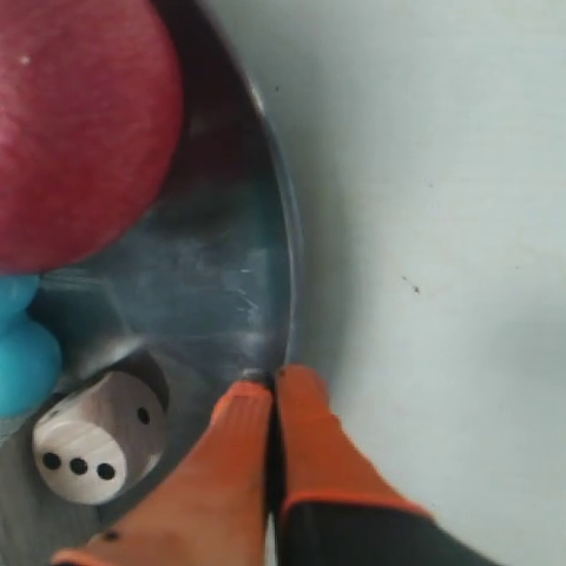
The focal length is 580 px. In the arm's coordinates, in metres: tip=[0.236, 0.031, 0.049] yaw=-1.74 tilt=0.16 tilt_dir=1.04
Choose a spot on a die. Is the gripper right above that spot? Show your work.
Die: at (98, 441)
Spot straight below the gripper: (301, 313)
Error right in the image ~ -0.052 m
Error up in the image ~ -0.031 m
Image right, in the arm's axes = (cos(yaw), sin(yaw)) = (cos(-1.74), sin(-1.74)) = (-0.168, -0.986)
Image up, in the arm's axes = (-sin(yaw), cos(yaw)) = (0.986, -0.168)
Move = error right * image right + error up * image up = -0.052 * (-0.168, -0.986) + (-0.031) * (0.986, -0.168) = (-0.022, 0.056) m
Goal = tip + move = (0.236, 0.031) + (-0.022, 0.056) = (0.214, 0.087) m
Distance to move = sqrt((-0.022)**2 + 0.056**2) = 0.060 m
Lined up (within 0.02 m)? 0.060 >= 0.02, so no
